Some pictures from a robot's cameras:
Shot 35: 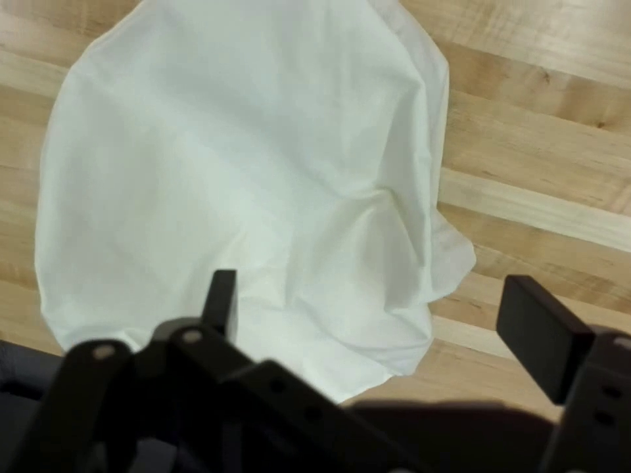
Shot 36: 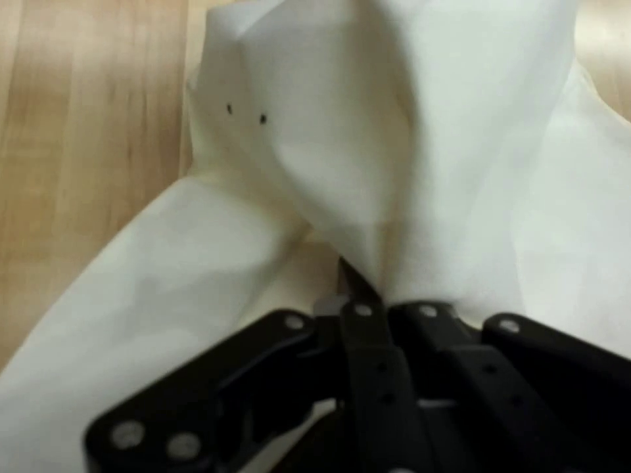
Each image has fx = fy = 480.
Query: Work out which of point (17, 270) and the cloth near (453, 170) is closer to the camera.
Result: the cloth near (453, 170)
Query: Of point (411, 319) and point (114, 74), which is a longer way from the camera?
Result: point (114, 74)
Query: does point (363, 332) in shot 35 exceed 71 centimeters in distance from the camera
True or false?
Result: false
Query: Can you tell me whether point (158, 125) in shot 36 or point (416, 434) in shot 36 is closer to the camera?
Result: point (416, 434) in shot 36
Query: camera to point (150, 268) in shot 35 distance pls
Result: 33.2 centimeters
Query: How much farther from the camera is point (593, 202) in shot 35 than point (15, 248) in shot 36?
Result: 13.9 centimeters
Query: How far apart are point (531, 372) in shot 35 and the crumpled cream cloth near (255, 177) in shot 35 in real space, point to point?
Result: 22.3 centimeters
